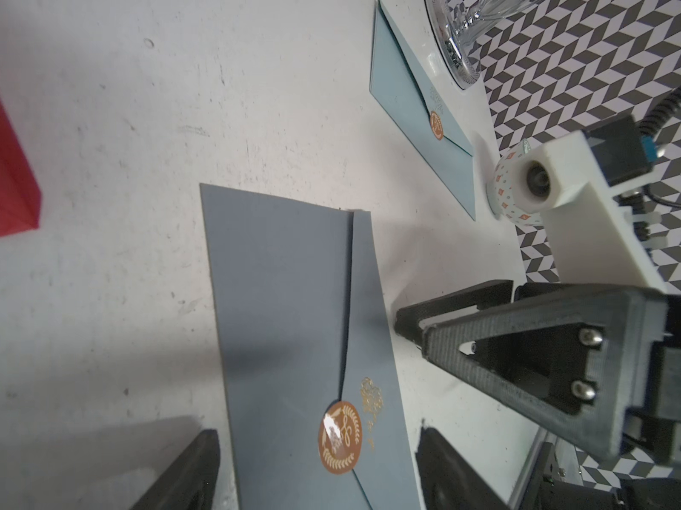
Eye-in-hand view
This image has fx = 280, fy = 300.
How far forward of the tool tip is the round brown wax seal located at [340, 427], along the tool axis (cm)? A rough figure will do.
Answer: 3
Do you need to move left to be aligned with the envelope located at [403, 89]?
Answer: Nope
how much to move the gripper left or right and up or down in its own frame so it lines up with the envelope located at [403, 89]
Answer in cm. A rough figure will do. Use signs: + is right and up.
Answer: [10, 11]
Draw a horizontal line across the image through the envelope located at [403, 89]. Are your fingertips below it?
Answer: Yep
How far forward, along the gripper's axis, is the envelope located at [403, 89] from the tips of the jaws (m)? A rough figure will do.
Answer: 0.26
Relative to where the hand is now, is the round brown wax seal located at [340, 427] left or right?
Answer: right
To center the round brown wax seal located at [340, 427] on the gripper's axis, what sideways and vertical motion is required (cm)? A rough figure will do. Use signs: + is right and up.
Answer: [2, -4]
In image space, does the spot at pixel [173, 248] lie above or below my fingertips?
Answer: Above
